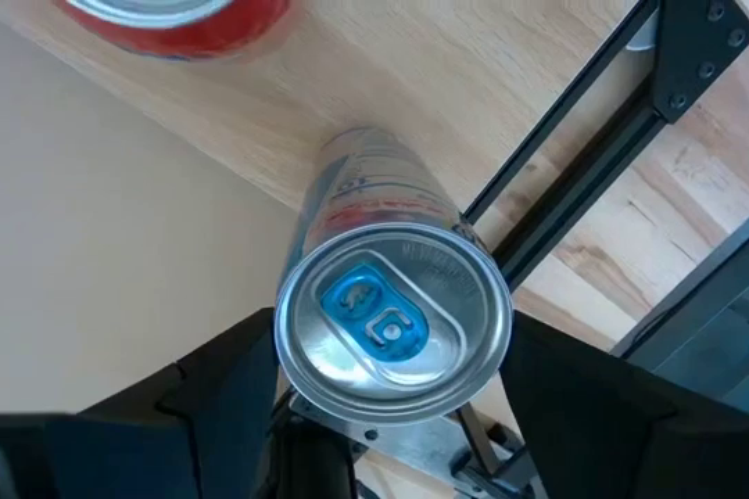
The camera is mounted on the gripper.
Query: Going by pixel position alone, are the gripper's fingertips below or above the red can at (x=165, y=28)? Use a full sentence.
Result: The gripper's fingertips appear below the red can at (x=165, y=28) in the picture.
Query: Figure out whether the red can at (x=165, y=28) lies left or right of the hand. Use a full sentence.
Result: Measured against the claw, the red can at (x=165, y=28) lies left.
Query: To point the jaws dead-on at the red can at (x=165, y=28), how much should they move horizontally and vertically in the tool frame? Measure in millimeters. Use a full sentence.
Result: The alignment correction needed for the red can at (x=165, y=28) in gripper coordinates is 48 mm left and 66 mm up.
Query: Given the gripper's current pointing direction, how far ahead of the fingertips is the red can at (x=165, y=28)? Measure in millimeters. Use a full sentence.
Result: The fingertips would come level with the red can at (x=165, y=28) after a forward move of 5 mm.
